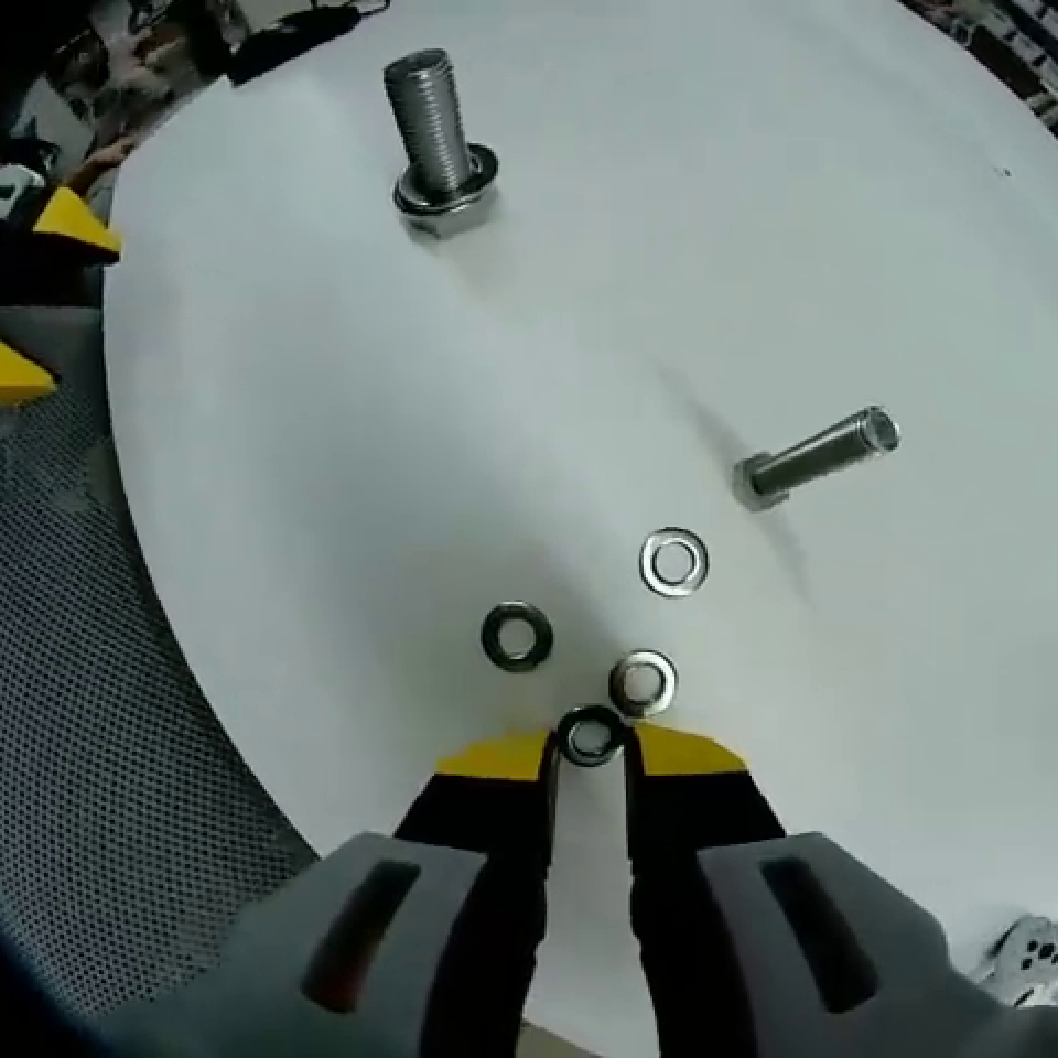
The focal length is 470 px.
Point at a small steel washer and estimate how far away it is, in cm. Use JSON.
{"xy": [512, 611], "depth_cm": 12.6}
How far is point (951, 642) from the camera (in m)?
0.13
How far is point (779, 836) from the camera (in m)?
0.06
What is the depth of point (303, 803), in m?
0.12
